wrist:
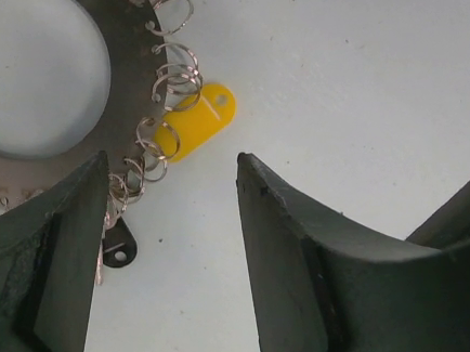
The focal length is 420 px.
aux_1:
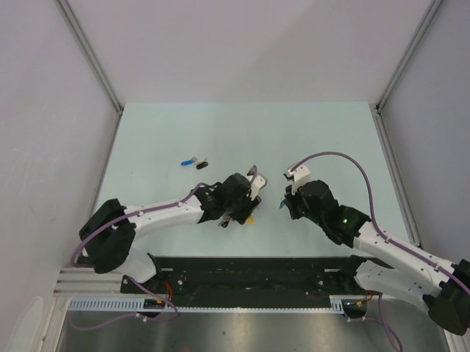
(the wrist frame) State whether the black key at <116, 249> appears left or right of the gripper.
To bring the tool in line with the black key at <116, 249>, nudge it left.
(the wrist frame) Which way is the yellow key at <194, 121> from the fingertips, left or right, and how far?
Lining my fingers up with the yellow key at <194, 121> takes a sideways move of 1.1 centimetres to the right.
